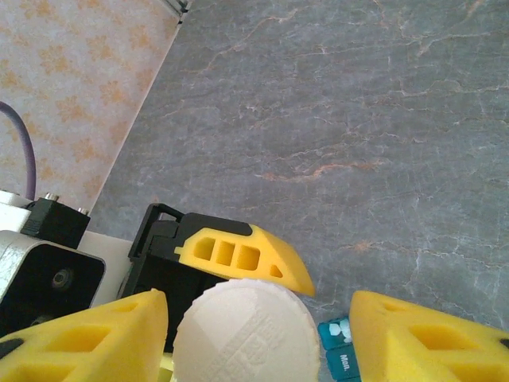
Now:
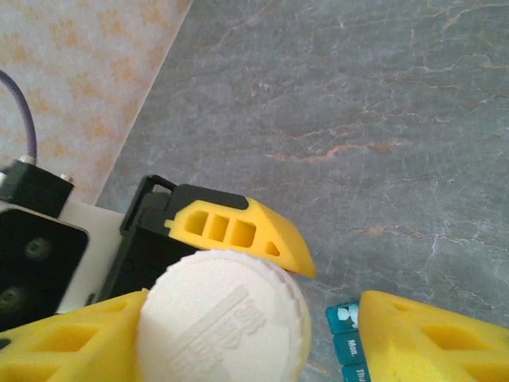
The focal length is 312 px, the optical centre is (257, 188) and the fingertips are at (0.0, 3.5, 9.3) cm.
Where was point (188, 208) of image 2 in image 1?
[196, 236]
